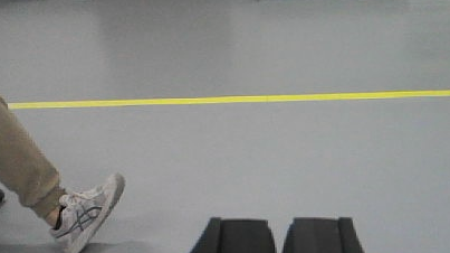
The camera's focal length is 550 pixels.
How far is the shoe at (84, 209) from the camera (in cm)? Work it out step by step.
Physical span ≈ 11.6 cm
Edge pixels: (65, 195), (102, 222)
Apparent span = √((102 − 65)² + (222 − 195)²) = 46 px
Depth = focal length × physical span ÷ apparent span = 550 × 11.6 ÷ 46 = 138.7 cm
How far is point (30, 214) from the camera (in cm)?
165.7
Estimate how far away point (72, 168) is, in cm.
187.2
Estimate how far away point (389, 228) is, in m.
1.500
